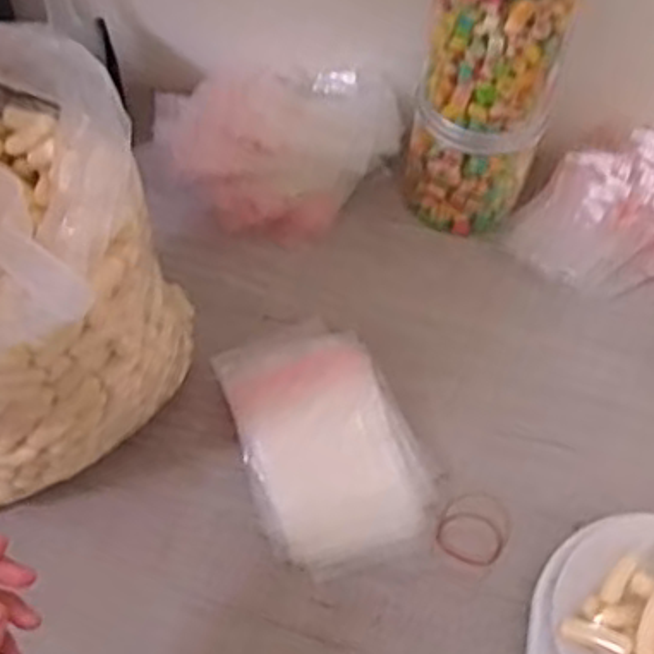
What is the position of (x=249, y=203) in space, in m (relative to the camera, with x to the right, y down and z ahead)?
(-0.060, -0.093, 0.747)

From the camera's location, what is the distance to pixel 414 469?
0.64 m

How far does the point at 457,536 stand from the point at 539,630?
8.5cm

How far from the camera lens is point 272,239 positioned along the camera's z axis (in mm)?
748

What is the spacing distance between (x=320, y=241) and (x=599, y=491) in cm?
28.1

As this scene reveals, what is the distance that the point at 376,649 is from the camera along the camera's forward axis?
1.916ft

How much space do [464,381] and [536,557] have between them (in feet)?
0.46

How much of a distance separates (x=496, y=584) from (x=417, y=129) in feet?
1.09

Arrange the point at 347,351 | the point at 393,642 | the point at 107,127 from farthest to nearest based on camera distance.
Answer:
the point at 347,351, the point at 393,642, the point at 107,127

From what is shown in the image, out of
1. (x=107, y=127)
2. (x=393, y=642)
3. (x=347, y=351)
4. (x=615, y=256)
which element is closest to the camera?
(x=107, y=127)

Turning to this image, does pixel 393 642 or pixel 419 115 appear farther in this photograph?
pixel 419 115

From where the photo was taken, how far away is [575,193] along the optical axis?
2.405 ft

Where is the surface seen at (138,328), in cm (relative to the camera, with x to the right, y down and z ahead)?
(-10.3, 0.1, 52.0)

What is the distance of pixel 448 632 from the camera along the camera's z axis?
23.40 inches

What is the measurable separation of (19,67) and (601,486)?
44.5cm

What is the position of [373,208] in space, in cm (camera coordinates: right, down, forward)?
(3.6, -9.1, 76.8)

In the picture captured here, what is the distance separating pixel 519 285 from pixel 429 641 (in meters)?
0.28

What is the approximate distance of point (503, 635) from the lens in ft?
1.95

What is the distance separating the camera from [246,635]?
0.58m

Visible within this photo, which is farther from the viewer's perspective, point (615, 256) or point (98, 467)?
point (615, 256)

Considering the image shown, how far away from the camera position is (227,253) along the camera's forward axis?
734 mm

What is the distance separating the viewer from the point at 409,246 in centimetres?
75.7

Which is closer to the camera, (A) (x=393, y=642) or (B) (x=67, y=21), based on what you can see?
(A) (x=393, y=642)
